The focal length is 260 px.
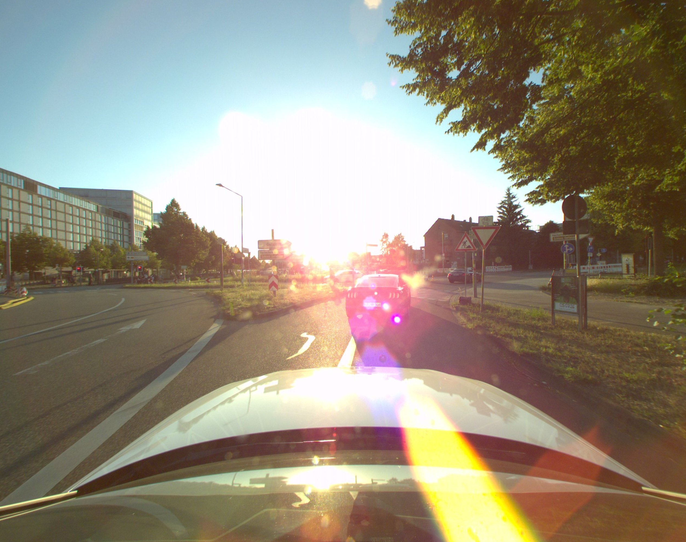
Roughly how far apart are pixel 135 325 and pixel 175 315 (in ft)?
6.30

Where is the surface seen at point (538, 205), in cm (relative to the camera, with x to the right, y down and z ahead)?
(500, -166, 660)

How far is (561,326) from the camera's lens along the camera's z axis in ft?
20.8

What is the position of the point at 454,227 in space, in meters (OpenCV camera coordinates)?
(26.75, -10.39, 62.34)

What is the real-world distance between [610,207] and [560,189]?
10.6 m

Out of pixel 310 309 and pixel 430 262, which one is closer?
pixel 310 309

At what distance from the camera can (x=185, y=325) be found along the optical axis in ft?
26.8

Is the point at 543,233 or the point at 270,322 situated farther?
the point at 543,233

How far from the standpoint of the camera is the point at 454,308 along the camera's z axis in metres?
9.84

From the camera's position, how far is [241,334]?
6.80 m

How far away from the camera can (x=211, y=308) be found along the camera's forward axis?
12080 millimetres

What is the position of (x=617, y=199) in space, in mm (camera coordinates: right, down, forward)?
(11605, -2987, 10788)

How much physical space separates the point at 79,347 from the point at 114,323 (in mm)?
3153

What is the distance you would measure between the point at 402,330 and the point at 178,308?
10.8 metres

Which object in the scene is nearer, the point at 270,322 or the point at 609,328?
the point at 609,328

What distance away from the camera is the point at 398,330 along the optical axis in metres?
6.93

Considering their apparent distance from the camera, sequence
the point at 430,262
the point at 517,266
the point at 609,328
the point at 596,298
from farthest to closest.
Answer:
1. the point at 430,262
2. the point at 517,266
3. the point at 596,298
4. the point at 609,328

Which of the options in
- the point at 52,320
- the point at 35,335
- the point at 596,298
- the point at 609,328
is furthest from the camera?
the point at 596,298

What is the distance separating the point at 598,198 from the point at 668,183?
6.59 metres

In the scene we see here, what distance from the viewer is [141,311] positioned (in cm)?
1141

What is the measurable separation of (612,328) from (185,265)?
2107 inches

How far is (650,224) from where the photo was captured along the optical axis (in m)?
11.2

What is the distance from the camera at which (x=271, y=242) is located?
13082mm
